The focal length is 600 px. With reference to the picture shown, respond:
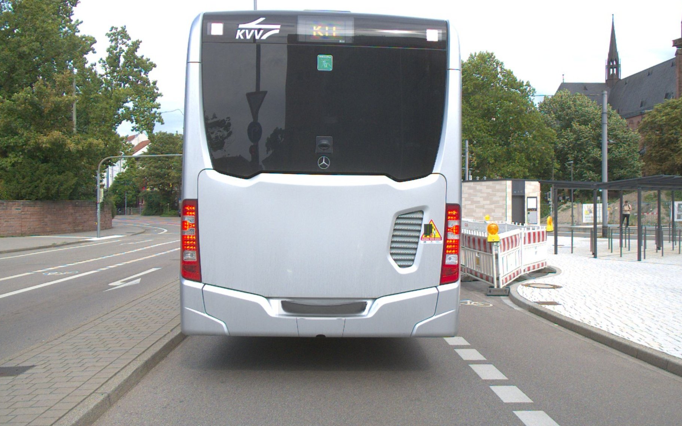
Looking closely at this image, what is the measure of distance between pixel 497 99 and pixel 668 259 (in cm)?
6037

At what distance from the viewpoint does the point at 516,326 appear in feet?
26.6

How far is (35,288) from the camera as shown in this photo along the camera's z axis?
13.1 metres

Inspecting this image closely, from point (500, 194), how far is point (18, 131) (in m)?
33.1

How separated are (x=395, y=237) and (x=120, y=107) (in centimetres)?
4474

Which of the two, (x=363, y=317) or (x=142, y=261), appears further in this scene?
(x=142, y=261)

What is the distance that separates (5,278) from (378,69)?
45.9 feet

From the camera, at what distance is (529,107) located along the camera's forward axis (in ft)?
243

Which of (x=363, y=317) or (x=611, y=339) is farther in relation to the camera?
(x=611, y=339)

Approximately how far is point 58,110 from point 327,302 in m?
43.3

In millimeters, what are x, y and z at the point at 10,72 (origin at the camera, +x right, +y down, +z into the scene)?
(-24938, -10068, 45911)

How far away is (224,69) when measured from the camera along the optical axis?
522 centimetres

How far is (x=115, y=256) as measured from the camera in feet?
76.6

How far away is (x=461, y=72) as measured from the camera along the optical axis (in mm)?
5244

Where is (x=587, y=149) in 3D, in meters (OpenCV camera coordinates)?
(31.31, -7.71, 75.80)

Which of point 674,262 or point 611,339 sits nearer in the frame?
point 611,339

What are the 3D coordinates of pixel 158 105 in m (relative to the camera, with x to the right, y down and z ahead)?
(-13.74, -7.78, 45.71)

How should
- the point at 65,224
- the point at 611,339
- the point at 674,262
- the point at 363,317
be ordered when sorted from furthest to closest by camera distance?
the point at 65,224
the point at 674,262
the point at 611,339
the point at 363,317

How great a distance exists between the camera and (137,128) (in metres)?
45.5

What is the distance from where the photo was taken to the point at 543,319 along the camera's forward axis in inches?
340

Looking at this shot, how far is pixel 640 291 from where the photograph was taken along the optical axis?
36.9 feet

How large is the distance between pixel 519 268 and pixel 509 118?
218 feet

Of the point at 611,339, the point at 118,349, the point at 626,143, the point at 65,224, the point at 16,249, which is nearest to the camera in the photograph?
the point at 118,349
